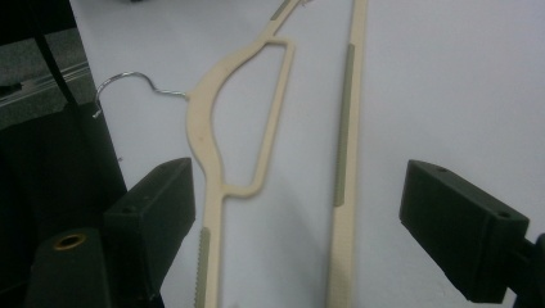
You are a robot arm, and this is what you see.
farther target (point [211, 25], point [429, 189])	point [211, 25]
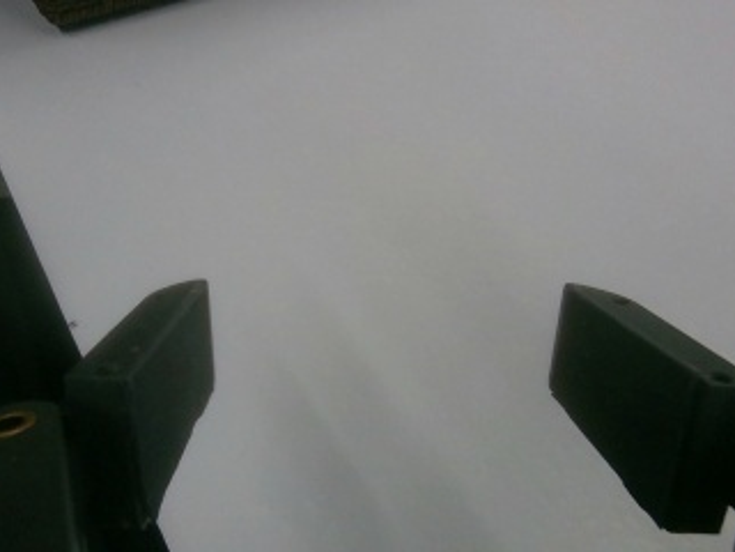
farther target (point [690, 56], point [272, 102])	point [690, 56]
